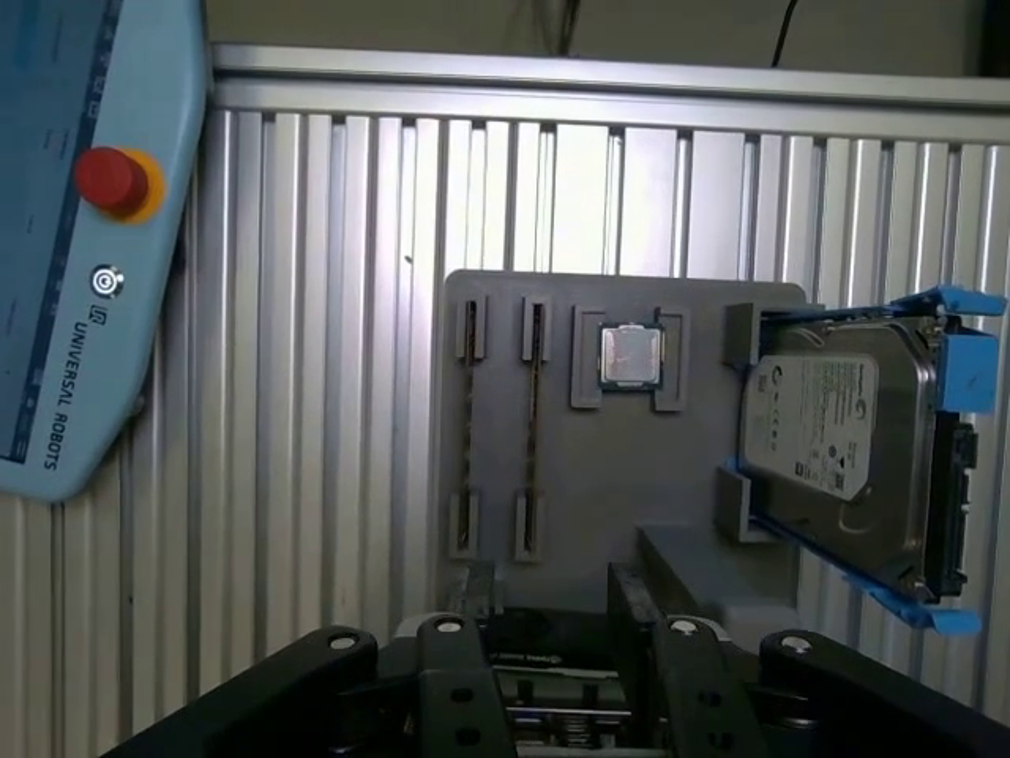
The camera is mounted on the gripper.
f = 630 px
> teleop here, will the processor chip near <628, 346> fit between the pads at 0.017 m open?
no
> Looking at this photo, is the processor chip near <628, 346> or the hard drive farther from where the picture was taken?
the processor chip
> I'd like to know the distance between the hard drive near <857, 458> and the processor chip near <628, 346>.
approx. 0.131 m
